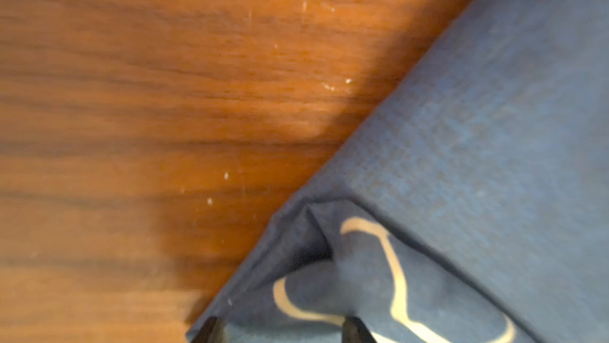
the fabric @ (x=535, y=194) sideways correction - 78 mm to the right
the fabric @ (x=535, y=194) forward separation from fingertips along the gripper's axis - 8 mm
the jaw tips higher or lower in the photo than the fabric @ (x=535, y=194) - lower
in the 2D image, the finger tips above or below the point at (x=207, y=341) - above
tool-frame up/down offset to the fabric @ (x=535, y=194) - 39 mm up
